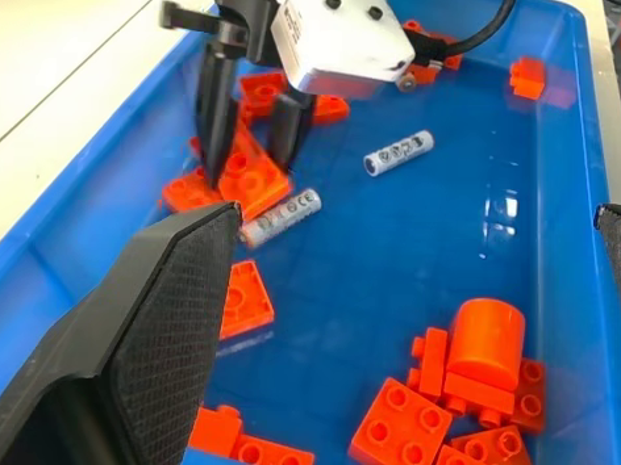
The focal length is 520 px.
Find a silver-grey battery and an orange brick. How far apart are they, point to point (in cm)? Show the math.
Silver-grey battery: pixel (417, 145), depth ≈ 30.9 cm
Orange brick: pixel (396, 442), depth ≈ 19.5 cm
Offset in the image plane ≈ 12.1 cm
Depth offset = 30.9 − 19.5 = 11.4 cm
Straight-line distance = √(offset in the image plane² + depth offset²) = √(12.1² + 11.4²) = 16.6 cm
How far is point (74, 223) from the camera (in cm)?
20.7
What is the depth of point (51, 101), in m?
0.316
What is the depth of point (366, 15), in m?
0.211
